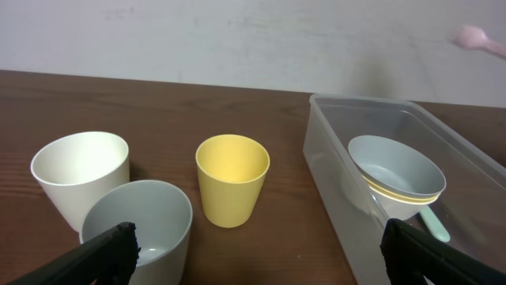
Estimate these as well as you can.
Splitting the image down the middle, would the left piece hold less or more of the container at [468, 208] than the right piece?
Less

Which half of the picture (left or right) would you mask so that the white cup at [80, 167] stays visible?
Right

If something were placed exactly halfway between the white cup at [80, 167] and the yellow cup at [232, 158], would it appear to the right of the white cup at [80, 167]?
Yes

Pulling the container at [468, 208] to centre it in the picture: is the trailing edge its left or right side?
Right

